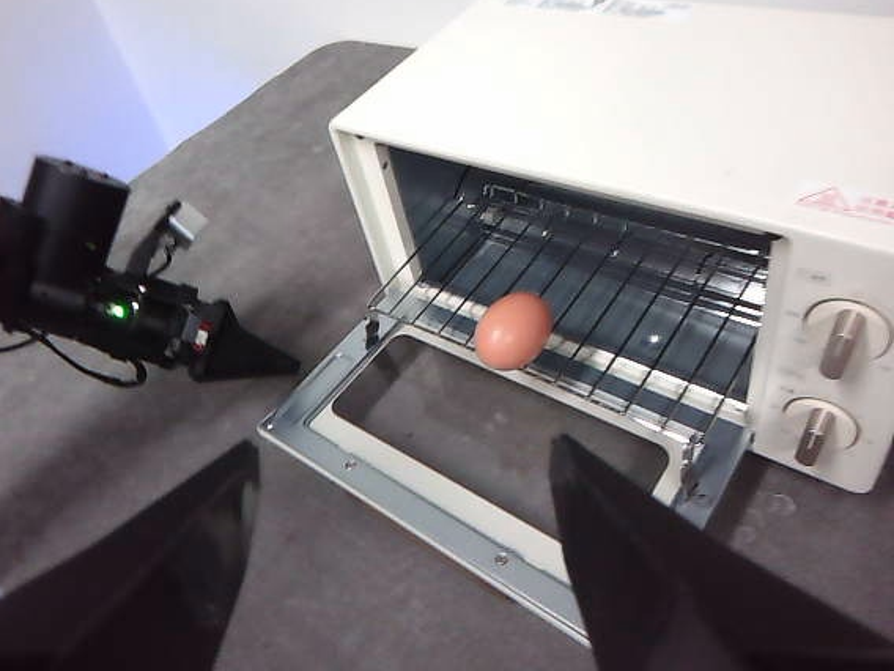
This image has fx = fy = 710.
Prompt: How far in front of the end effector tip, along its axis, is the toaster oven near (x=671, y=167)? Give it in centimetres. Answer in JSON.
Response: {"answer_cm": 26.2}

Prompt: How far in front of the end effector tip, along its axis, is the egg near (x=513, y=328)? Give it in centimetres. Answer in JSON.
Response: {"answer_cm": 32.0}

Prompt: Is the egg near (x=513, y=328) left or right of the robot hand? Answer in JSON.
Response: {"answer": "right"}

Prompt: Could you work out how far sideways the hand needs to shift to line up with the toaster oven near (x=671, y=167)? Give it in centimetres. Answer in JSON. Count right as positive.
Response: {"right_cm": 13.8}

